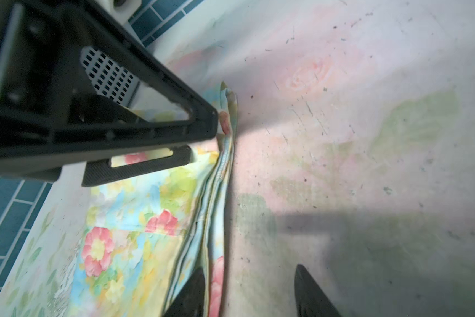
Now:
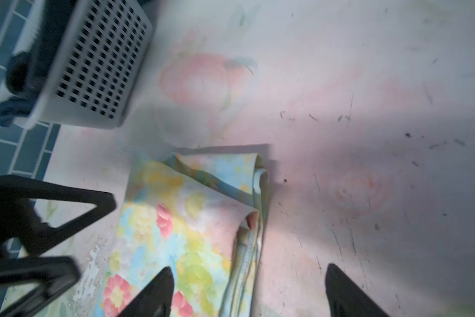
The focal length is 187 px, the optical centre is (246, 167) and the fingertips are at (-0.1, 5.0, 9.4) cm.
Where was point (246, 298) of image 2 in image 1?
[222, 188]
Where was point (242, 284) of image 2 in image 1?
[219, 180]
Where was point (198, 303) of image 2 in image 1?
[183, 211]
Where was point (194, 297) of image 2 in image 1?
[180, 208]
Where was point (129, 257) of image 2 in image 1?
[107, 207]
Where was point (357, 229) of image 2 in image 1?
[310, 98]
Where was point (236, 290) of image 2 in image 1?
[213, 185]
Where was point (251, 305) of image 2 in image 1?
[226, 194]
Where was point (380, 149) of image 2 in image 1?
[318, 44]
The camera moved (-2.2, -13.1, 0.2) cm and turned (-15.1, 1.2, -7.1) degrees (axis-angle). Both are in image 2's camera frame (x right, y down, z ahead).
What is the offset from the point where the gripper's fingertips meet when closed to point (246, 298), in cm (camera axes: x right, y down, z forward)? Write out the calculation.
Same point in image 1: (222, 188)
Lens distortion: small
Without the rotation = (222, 188) rotated by (15.1, -1.2, 7.1) degrees = (218, 135)
Shift in y = 135 - 298 = -163 px
Pixels from centre = 135 - 167 = -32 px
Depth = (focal length * move down - pixels from centre * move ahead) / shift = (187 * (-13.1) - (-32) * 0.2) / (-163) = (-2449.7 - (-6.4)) / (-163) = -2443.3 / (-163) = 15.0 cm
Right of the camera: about 0.0 cm
Down from the camera: about 9.8 cm
From the fingertips = (right, down, depth) - fingertips = (0.0, 9.8, 15.0) - (-0.1, 5.0, 9.4) = (0.1, 4.8, 5.6) cm
Is that point where the fingertips would close? no
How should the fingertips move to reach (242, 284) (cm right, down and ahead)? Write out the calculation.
Same point in image 1: (219, 180)
Lens distortion: small
Without the rotation = (219, 180) rotated by (15.1, -1.2, 7.1) degrees = (216, 127)
Shift in y = 127 - 284 = -157 px
Pixels from centre = 127 - 167 = -40 px
Depth = (focal length * move down - pixels from centre * move ahead) / shift = (187 * (-13.1) - (-40) * 0.2) / (-157) = (-2449.7 - (-8)) / (-157) = -2441.7 / (-157) = 15.6 cm
Right of the camera: about -0.3 cm
Down from the camera: about 9.2 cm
From the fingertips = (right, down, depth) - fingertips = (-0.3, 9.2, 15.6) - (-0.1, 5.0, 9.4) = (-0.2, 4.2, 6.2) cm
Is that point where the fingertips would close? no
